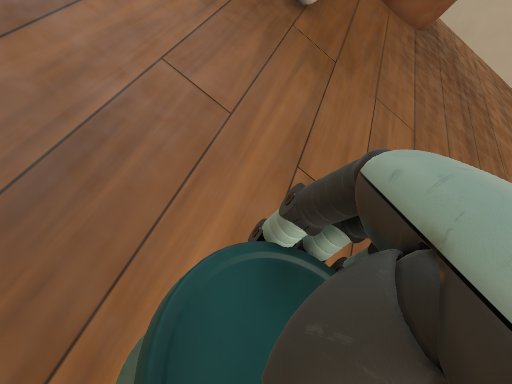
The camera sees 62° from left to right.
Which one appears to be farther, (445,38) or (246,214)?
(445,38)

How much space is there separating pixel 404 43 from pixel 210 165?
34.41 inches

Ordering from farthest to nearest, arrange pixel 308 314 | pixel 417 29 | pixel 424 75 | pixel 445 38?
pixel 445 38 → pixel 417 29 → pixel 424 75 → pixel 308 314

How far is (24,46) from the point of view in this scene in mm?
376

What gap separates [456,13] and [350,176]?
298.4 centimetres

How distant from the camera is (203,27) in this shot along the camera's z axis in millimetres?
569

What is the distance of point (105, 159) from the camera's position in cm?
36.0

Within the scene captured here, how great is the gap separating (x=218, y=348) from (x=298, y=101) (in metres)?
0.511

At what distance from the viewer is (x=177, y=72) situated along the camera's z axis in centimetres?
48.3

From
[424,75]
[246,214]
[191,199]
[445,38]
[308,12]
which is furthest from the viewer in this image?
[445,38]

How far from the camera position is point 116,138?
38.0cm

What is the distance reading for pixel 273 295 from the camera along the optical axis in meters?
0.161

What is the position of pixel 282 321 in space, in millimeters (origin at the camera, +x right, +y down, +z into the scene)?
(10, 48, 157)

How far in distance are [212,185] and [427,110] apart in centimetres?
67.0

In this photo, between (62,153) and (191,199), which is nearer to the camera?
(62,153)

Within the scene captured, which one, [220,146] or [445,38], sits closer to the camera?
[220,146]

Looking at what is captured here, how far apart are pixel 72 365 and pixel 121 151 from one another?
0.182 m

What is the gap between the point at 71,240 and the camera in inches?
12.01

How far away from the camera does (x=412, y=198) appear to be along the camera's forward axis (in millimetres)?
88

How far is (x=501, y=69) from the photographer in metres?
2.753

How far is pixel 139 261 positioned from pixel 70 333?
73mm

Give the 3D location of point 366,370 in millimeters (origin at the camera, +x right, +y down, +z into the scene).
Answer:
(18, 30, 71)

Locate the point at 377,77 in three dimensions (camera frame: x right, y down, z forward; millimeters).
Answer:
(242, -228, 850)
